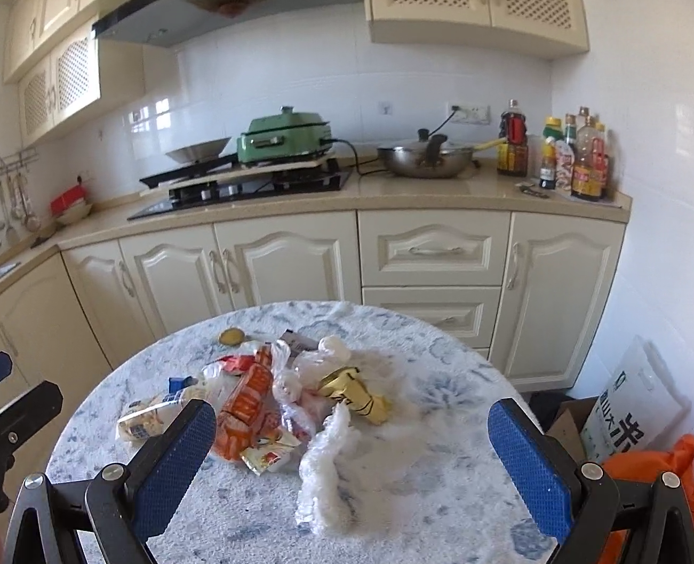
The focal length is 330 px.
Between point (401, 30) and the heaped trash located at (272, 404), what's closest to the camera?
The heaped trash located at (272, 404).
I want to know how far the tabletop located at (261, 554) is from point (401, 30). Measure in inches. A rough figure will do.
~50 inches.
Tell me the distance from the viewpoint to the tabletop located at (261, 554). Measure in inches. A rough figure will do.
~7 inches.
Now find how far point (104, 351) is from the heaped trash located at (272, 404). Measure in inches. A rough figure will do.
~54 inches.
How far off is point (159, 307) from whoever took this picture (inches)? A rough figure will do.
~39 inches.
Does the camera see point (473, 302) at a greater distance than point (104, 351)?
No.
Tell me the distance from the camera to point (373, 140). Measure in inches. A rough figure will do.
~47 inches.
